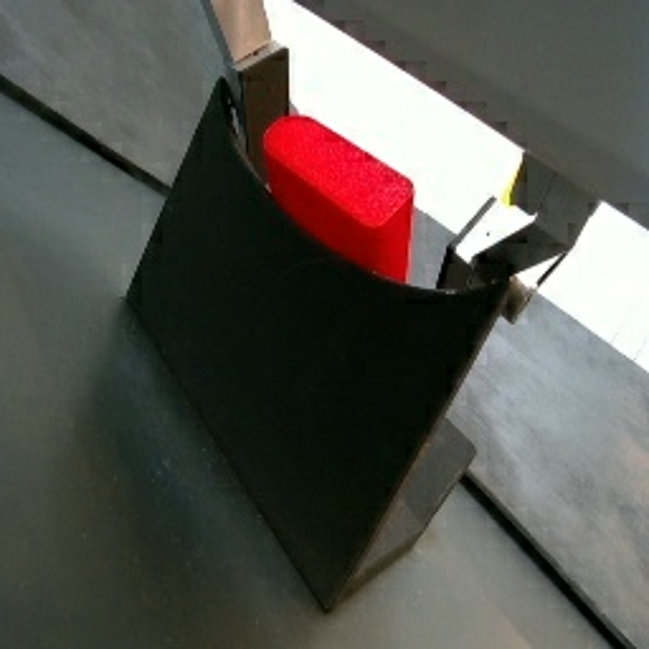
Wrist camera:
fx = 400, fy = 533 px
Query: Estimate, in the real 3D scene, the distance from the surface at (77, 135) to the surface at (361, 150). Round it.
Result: Approximately 29 cm.
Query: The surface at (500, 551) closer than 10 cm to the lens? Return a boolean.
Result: False
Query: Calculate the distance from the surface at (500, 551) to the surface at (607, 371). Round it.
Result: Approximately 21 cm.
